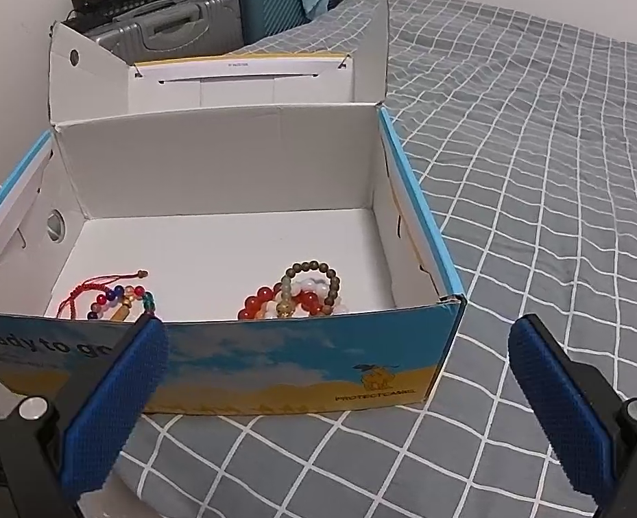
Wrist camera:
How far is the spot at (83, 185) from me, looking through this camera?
~403 millimetres

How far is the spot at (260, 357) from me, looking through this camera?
~228 millimetres

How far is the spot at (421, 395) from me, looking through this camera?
~279 millimetres

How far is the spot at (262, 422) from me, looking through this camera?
~278 millimetres

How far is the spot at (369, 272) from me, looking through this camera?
~380 millimetres

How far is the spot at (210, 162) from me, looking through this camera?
~396 millimetres

